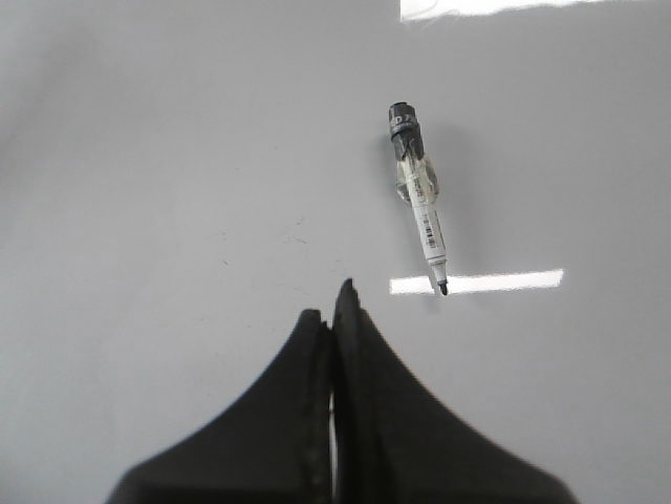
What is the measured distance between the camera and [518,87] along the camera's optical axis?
1.282 ft

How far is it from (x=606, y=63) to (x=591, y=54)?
0.013 m

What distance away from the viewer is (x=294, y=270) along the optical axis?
0.373 m

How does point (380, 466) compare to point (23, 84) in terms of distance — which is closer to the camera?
point (380, 466)

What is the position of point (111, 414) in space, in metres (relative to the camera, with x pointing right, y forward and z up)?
(-0.156, 0.361, -0.129)

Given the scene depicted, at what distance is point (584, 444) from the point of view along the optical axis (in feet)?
1.130

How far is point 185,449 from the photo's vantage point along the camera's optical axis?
2.52 inches

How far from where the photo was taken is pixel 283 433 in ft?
0.228

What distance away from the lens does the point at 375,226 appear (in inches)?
14.81

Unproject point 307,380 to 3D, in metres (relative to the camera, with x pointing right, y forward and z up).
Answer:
(-0.005, 0.087, -0.026)

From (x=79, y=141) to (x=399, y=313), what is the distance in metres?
0.275

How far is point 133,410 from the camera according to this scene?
1.183 ft

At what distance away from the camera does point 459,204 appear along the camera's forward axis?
1.237 ft

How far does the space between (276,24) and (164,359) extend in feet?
0.877

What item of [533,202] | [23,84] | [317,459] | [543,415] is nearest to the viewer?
[317,459]

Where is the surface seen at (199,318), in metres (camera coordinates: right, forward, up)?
(-0.098, 0.369, -0.064)

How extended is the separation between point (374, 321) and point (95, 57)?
29.9 centimetres

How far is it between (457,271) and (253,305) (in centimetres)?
14.9

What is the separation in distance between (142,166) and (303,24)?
0.167 m

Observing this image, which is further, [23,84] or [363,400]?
[23,84]

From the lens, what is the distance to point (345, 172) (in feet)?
1.261

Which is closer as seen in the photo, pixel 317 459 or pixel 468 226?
pixel 317 459

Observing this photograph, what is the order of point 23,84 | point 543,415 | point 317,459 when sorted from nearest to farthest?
point 317,459 → point 543,415 → point 23,84
